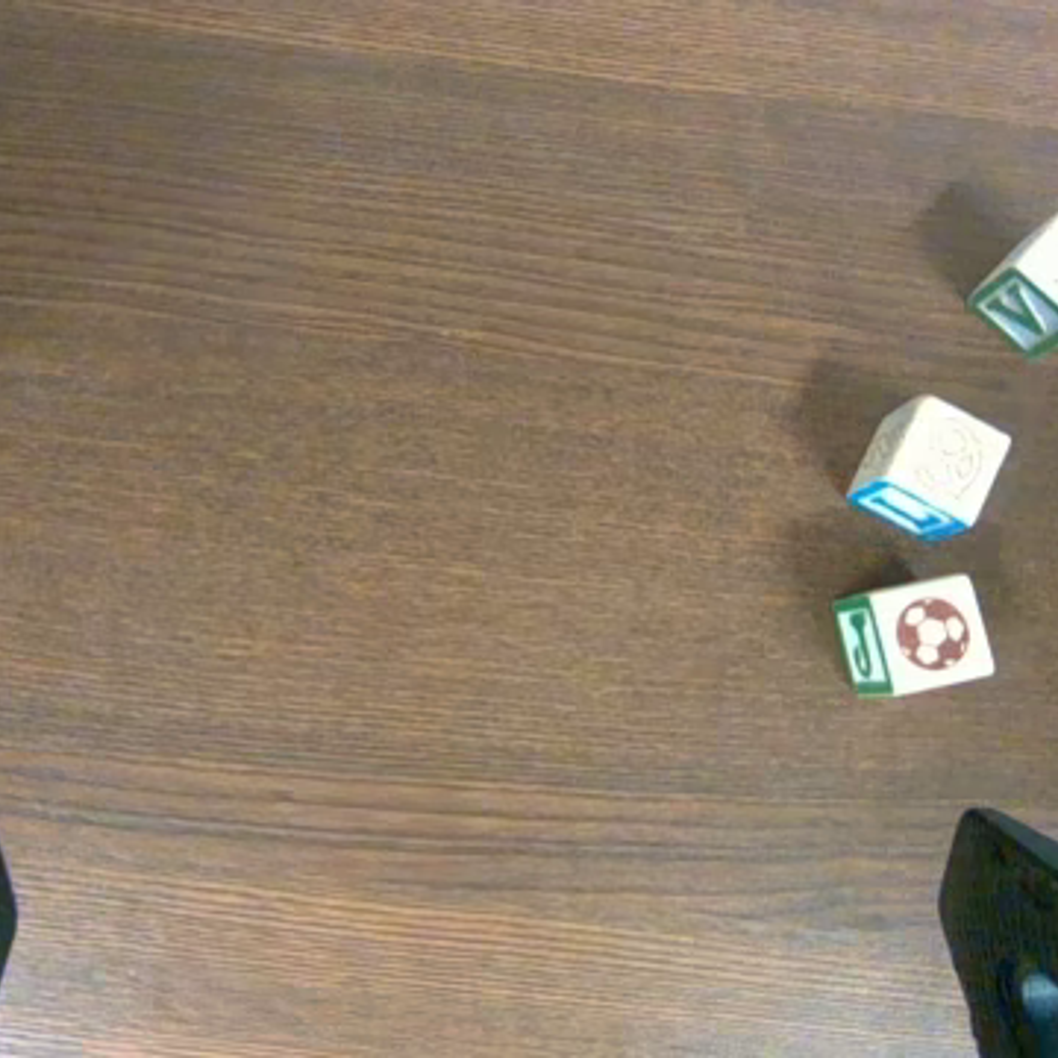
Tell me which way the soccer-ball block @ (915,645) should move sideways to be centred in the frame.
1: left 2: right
1
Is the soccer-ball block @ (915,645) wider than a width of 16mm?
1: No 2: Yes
2
